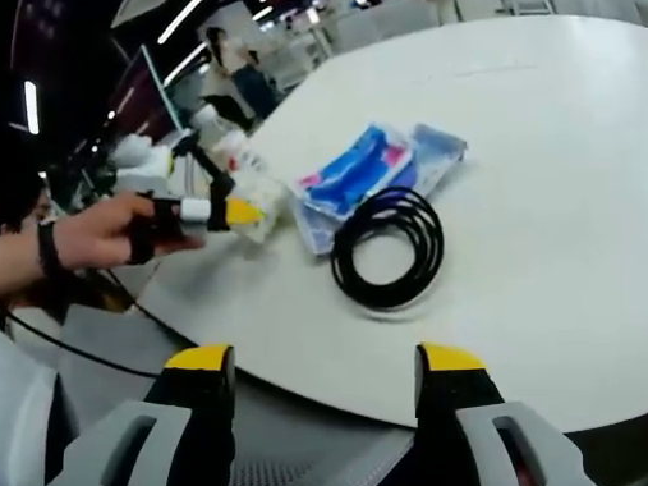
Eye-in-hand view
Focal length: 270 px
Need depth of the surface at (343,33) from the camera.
95.5 centimeters
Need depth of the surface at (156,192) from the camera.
25.3 centimeters
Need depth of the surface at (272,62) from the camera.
264.1 centimeters
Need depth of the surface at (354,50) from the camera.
95.4 centimeters
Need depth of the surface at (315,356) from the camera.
22.1 centimeters
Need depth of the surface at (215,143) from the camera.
37.4 centimeters
